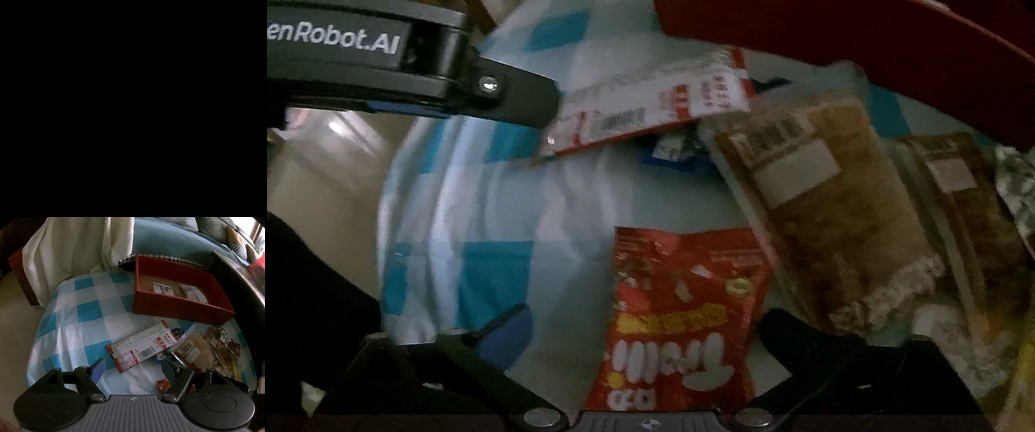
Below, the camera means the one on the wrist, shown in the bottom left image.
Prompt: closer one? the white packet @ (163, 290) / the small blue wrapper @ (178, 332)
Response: the small blue wrapper

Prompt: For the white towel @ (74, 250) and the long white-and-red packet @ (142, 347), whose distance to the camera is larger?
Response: the white towel

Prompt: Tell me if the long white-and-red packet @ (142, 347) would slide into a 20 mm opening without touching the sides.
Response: no

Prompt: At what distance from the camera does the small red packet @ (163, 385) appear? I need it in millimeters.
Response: 205 mm

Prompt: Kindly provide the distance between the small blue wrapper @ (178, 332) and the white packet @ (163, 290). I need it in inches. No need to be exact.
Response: 5 in

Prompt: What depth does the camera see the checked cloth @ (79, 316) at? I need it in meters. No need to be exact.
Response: 0.25 m

